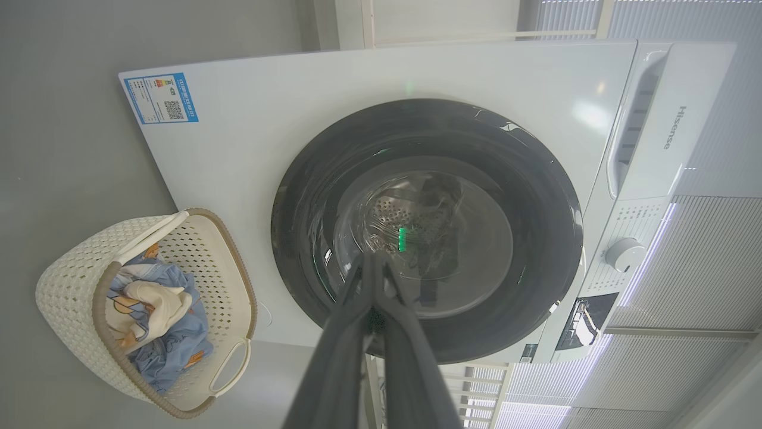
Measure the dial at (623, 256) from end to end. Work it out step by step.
Actual size ≈ 5.1 cm
Opposite edges: (614, 268), (637, 240)
Size in pixels = √((637 − 614)² + (268 − 240)²) = 36 px
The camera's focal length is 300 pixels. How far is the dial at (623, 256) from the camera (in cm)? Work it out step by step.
Depth = focal length × actual size / size in pixels = 300 × 5.1 / 36 = 42.5 cm
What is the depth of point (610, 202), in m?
0.406
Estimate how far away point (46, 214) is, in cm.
35.4
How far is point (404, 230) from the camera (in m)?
0.535
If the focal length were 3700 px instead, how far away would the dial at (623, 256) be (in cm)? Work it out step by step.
Depth = focal length × actual size / size in pixels = 3700 × 5.1 / 36 = 524.2 cm
